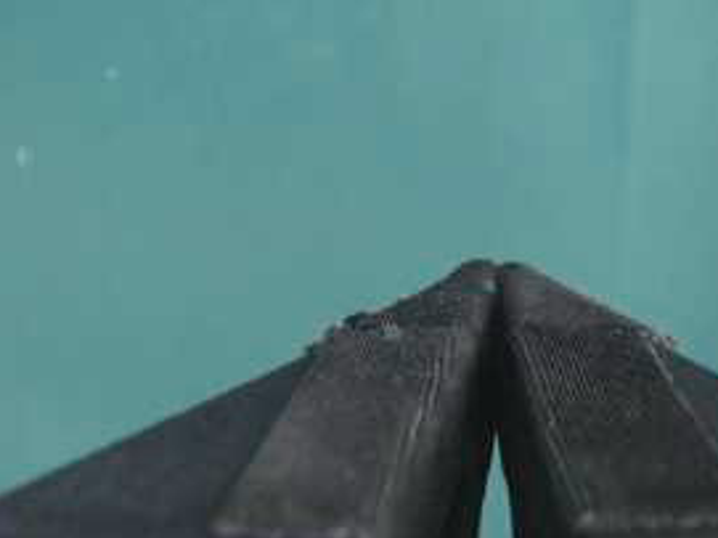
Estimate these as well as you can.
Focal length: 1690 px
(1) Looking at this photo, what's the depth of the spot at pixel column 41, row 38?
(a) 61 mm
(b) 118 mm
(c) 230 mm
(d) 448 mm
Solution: d
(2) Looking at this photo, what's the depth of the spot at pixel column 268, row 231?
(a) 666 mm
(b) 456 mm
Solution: b
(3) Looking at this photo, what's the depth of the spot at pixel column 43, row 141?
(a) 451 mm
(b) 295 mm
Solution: a
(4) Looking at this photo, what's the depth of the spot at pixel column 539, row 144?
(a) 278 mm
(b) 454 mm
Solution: b
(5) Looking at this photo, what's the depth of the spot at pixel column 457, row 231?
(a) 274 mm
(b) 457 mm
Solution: b
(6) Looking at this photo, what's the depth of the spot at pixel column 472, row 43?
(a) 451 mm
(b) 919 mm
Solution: a
